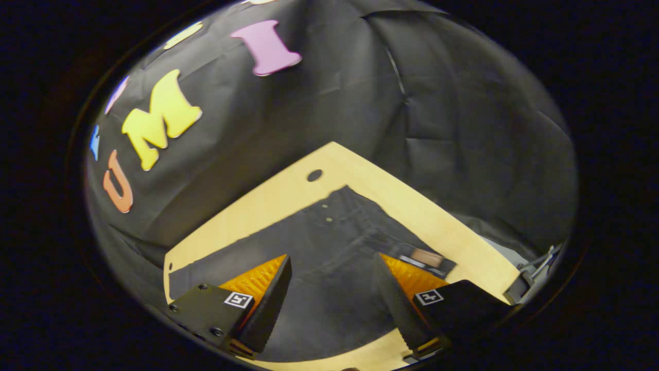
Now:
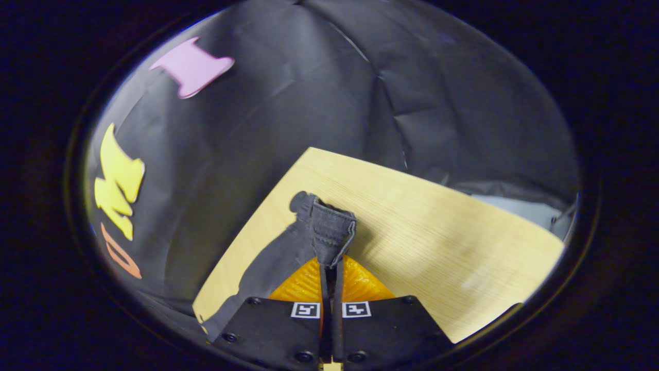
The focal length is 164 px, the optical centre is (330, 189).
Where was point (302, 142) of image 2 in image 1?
[327, 136]
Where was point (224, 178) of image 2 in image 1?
[261, 144]
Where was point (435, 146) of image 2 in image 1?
[431, 170]
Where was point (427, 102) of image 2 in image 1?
[437, 134]
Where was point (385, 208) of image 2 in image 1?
[369, 191]
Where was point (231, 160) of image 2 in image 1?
[272, 133]
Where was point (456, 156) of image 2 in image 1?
[446, 184]
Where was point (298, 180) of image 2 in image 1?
[319, 163]
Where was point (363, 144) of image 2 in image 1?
[373, 152]
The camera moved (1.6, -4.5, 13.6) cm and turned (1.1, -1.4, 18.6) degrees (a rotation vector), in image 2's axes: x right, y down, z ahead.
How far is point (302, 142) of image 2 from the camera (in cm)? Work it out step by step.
Match in image 1: (327, 136)
Lens distortion: too large to triangulate
Depth by eye ≈ 44.2 cm
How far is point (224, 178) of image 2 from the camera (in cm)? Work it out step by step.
Match in image 1: (261, 144)
Lens distortion: too large to triangulate
Depth by eye ≈ 35.1 cm
